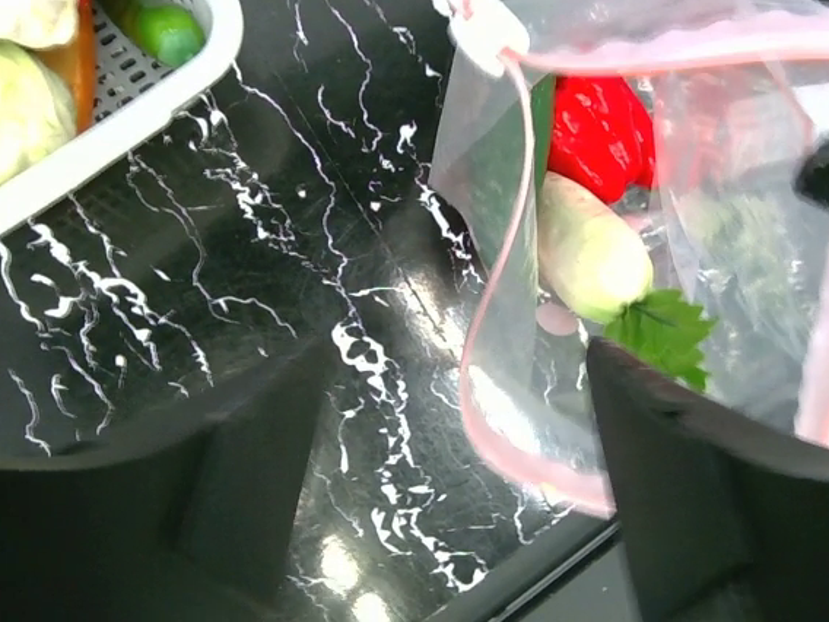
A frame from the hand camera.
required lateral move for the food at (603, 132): right
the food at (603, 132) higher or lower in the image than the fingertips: higher
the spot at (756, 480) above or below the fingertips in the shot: below
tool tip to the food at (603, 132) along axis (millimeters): 223
